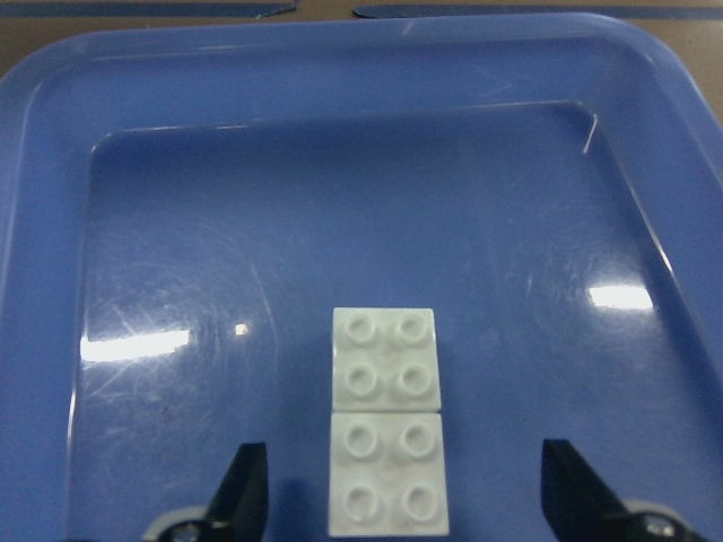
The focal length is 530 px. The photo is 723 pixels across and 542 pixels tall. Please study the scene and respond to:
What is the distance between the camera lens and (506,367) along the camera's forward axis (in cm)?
18.2

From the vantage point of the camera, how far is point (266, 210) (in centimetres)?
20.3

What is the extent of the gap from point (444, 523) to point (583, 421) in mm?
65

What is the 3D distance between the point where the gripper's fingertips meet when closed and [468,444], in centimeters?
2.4

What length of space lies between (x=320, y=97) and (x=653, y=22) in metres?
0.19

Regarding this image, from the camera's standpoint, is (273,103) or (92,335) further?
(273,103)

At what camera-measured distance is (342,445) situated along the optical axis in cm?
14.8

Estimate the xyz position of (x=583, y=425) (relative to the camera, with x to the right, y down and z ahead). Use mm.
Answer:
(73, 52, 175)

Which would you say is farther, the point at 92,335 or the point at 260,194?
the point at 260,194

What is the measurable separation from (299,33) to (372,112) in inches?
1.72

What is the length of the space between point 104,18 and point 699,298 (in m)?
0.28

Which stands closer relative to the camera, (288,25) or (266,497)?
(266,497)

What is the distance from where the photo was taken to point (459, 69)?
22.2cm

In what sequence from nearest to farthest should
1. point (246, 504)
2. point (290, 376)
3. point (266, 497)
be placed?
point (246, 504) → point (266, 497) → point (290, 376)

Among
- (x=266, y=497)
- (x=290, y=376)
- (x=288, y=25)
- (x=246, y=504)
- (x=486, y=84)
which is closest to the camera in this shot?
(x=246, y=504)

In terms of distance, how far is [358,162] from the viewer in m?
0.22

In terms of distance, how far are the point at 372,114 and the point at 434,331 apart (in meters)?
0.10

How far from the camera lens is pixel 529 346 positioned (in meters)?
0.19

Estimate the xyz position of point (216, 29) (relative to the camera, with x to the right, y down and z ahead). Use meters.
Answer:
(-0.056, -0.092, 0.201)

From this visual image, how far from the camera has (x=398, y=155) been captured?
0.22m

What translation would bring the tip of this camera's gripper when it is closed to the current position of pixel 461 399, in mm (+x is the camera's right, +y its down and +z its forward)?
(21, -15, 16)

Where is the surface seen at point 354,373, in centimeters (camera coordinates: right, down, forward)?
(-0.3, 3.1, 15.7)

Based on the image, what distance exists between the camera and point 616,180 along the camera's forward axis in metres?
0.23

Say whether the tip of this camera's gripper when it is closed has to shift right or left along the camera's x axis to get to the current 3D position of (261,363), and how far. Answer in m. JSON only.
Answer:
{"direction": "left", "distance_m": 0.046}

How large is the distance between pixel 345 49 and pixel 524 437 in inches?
6.21

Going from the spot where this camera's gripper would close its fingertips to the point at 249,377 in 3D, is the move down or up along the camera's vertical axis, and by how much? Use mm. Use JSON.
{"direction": "up", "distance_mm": 22}

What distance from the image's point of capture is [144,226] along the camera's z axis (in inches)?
7.69
